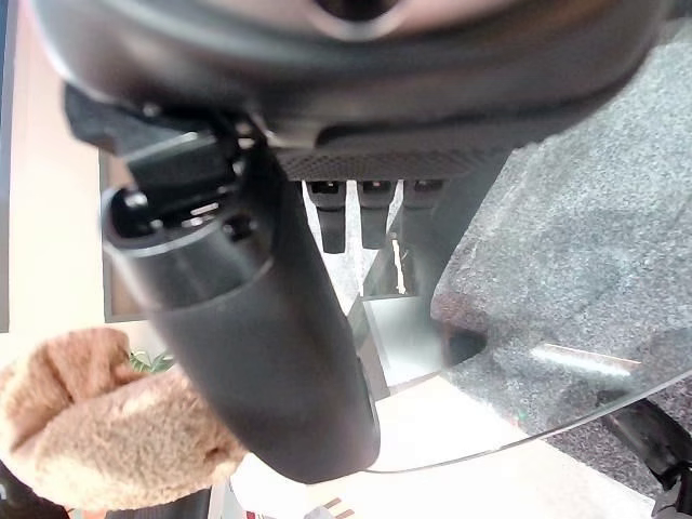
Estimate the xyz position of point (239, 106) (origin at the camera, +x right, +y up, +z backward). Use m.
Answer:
(-0.017, 0.026, -0.051)

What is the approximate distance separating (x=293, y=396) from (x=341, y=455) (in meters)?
0.04

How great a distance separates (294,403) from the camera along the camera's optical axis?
0.270 ft

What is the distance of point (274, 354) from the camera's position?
71 millimetres

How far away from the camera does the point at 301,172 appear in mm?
70

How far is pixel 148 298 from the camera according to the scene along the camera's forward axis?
0.199 feet

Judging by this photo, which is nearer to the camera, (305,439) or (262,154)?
(262,154)

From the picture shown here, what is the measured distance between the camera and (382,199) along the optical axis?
13.1cm

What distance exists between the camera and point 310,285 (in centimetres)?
7.1

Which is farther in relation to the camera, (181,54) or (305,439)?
(305,439)

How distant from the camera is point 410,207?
0.14m

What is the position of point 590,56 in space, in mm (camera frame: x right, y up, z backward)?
(35, 30, -46)

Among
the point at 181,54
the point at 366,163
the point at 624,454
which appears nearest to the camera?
the point at 181,54

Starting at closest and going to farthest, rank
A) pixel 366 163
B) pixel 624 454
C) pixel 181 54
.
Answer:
pixel 181 54, pixel 366 163, pixel 624 454

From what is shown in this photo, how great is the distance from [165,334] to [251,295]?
23 millimetres

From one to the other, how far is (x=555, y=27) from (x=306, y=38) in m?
0.03

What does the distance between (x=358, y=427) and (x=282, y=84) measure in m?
0.10

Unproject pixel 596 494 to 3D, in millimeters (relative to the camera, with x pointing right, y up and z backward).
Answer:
(423, -381, -541)

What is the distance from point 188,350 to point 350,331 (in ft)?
0.15

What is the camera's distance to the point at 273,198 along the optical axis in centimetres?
6.1

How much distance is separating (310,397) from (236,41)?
0.07 meters

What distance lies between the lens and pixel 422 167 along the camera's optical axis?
6.9 centimetres
